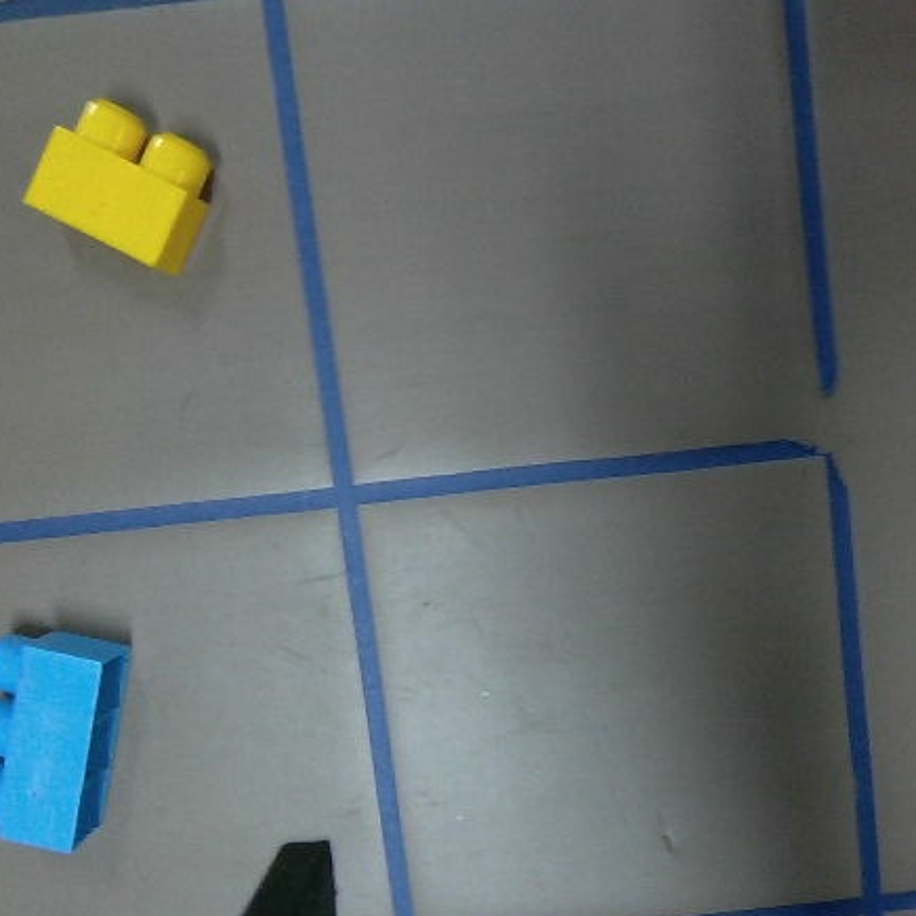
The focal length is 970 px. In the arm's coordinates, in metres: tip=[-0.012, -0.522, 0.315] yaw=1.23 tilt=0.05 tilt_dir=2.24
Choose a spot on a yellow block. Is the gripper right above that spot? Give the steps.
Yellow block: pixel (143, 209)
Spot straight below the gripper: (574, 579)
Gap right in the image: about -0.187 m
Gap up in the image: about 0.174 m
Image right, in the arm's axes = (cos(yaw), sin(yaw)) = (cos(1.23), sin(1.23)) = (0.334, 0.942)
Image up, in the arm's axes = (-sin(yaw), cos(yaw)) = (-0.942, 0.334)
Move = gap right * image right + gap up * image up = -0.187 * (0.334, 0.942) + 0.174 * (-0.942, 0.334) = (-0.226, -0.118) m
Goal = tip + move = (-0.012, -0.522) + (-0.226, -0.118) = (-0.238, -0.640) m
Length of the move = sqrt((-0.226)^2 + (-0.118)^2) = 0.255 m
Lined up (within 0.02 m)? 0.255 >= 0.02, so no
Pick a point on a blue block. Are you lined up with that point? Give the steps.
Blue block: pixel (49, 732)
Spot straight below the gripper: (574, 579)
Gap right in the image: about -0.246 m
Gap up in the image: about -0.062 m
Image right, in the arm's axes = (cos(yaw), sin(yaw)) = (cos(1.23), sin(1.23)) = (0.334, 0.942)
Image up, in the arm's axes = (-sin(yaw), cos(yaw)) = (-0.942, 0.334)
Move = gap right * image right + gap up * image up = -0.246 * (0.334, 0.942) + (-0.062) * (-0.942, 0.334) = (-0.024, -0.252) m
Goal = tip + move = (-0.012, -0.522) + (-0.024, -0.252) = (-0.036, -0.774) m
Length of the move = sqrt((-0.024)^2 + (-0.252)^2) = 0.253 m
Lined up (within 0.02 m)? 0.253 >= 0.02, so no
